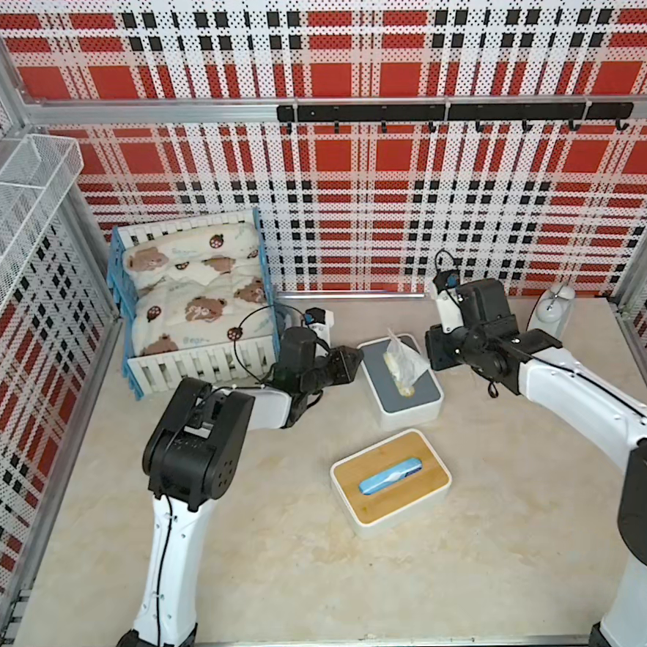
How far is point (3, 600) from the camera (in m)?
0.870
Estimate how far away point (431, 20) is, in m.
0.823
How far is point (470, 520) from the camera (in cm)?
91.2
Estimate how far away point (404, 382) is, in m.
1.017
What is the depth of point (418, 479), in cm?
89.8
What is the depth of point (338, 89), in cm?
91.6
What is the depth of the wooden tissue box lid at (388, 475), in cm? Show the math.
Real size ≈ 17.6 cm
Edge pixels: (342, 497), (435, 453)
Apparent size = √((435 - 342)² + (497 - 453)²) = 103 px
Focal length ≈ 540 px
Distance = focal length × real size / apparent size = 540 × 17.6 / 103 = 92.3 cm
